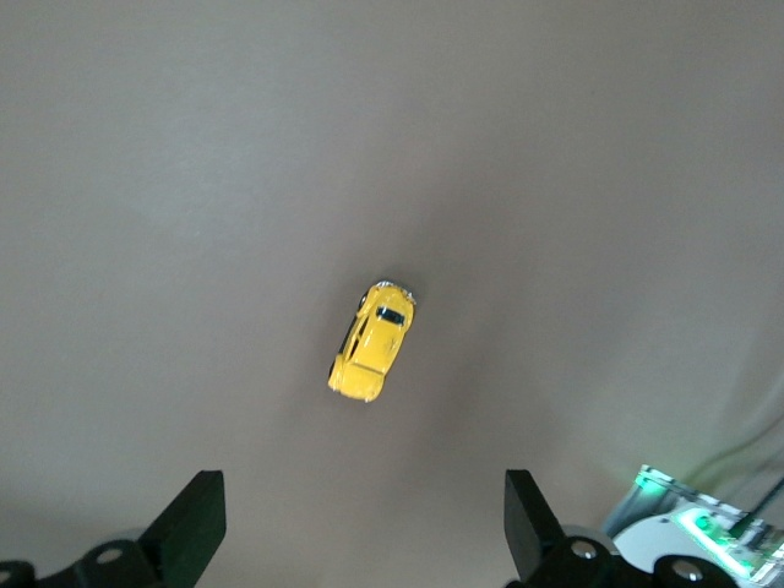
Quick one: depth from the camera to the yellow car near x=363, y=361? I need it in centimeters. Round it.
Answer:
Roughly 40 centimeters from the viewpoint.
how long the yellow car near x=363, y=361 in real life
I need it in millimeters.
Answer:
It comes to about 104 millimeters.
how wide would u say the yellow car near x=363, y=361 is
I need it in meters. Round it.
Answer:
About 0.04 meters across.
